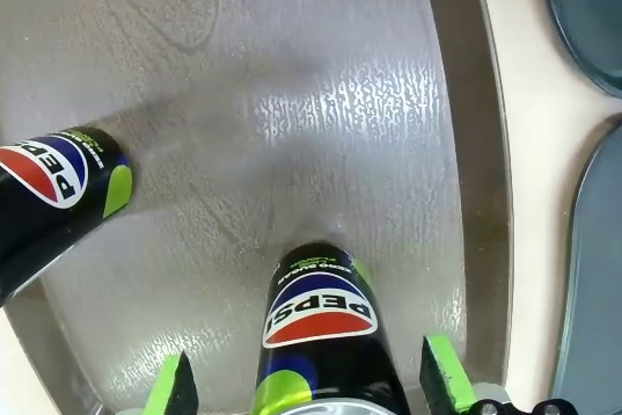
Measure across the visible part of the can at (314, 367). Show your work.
Physical size ~ 4.3 cm
Edges: (258, 367), (394, 367)
Apparent size = 394 - 258 = 136 px
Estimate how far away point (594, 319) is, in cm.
22.6
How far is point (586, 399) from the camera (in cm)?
25.0
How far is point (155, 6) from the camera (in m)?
0.179
